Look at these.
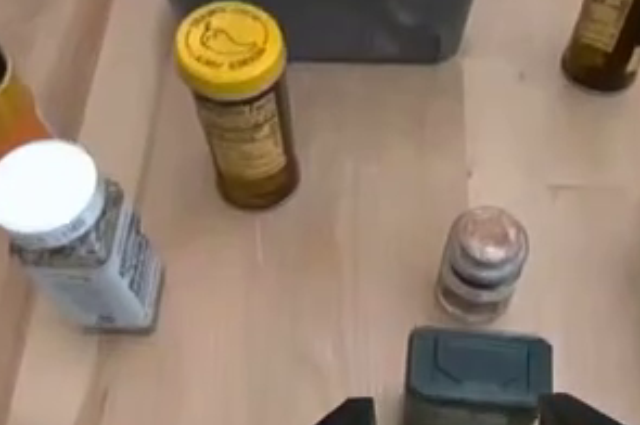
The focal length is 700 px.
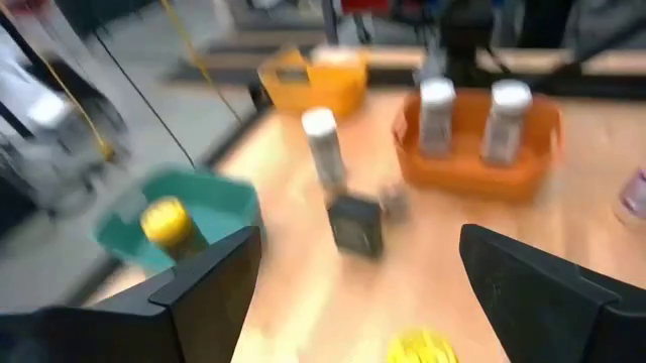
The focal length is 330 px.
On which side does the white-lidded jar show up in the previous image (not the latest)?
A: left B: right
A: left
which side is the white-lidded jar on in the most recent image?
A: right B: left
A: right
